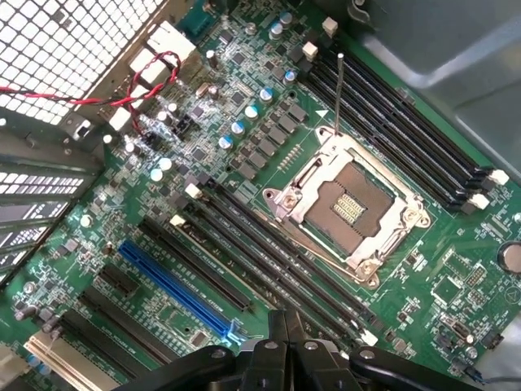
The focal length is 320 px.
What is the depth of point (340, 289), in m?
0.217
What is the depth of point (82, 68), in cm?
16.1
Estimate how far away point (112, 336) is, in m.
0.218
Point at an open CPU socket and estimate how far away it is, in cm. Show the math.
Location: (345, 208)
Endpoints: (301, 170), (394, 249)
Span in pixels = √((394 - 301)² + (249 - 170)²) = 122 px
True span ≈ 8.4 cm
Depth = focal length × true span / span in pixels = 320 × 8.4 / 122 = 22.0 cm
